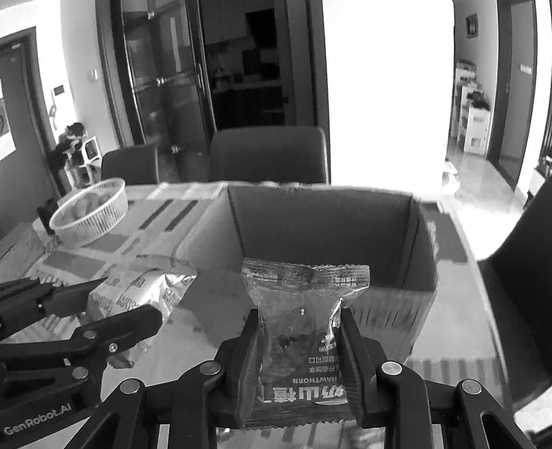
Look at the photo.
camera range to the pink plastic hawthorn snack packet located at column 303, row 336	9.3cm
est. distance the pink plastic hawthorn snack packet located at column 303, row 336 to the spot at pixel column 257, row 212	26.4cm
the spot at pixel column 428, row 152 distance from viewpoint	117.7cm
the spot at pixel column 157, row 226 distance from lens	59.0cm
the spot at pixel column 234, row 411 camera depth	6.0cm
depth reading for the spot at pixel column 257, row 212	34.9cm
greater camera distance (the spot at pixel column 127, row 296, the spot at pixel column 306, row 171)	the spot at pixel column 306, row 171
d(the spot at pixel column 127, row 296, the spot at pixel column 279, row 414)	10.0cm
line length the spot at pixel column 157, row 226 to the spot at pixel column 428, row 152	123.5cm
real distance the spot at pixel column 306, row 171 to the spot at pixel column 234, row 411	72.2cm
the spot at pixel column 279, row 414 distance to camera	8.5cm
